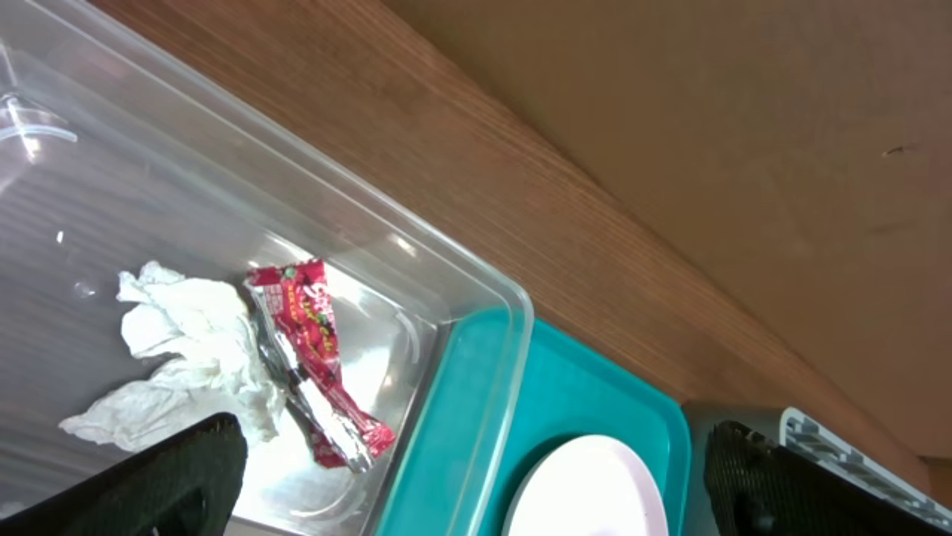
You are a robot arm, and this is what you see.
Among the white napkin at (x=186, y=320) and the round white plate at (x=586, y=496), the end effector's fingertips are closer to the white napkin.
For alignment with the red wrapper, the direction of travel is left.
The fingertips would come level with the red wrapper after a forward move of 190 millimeters.
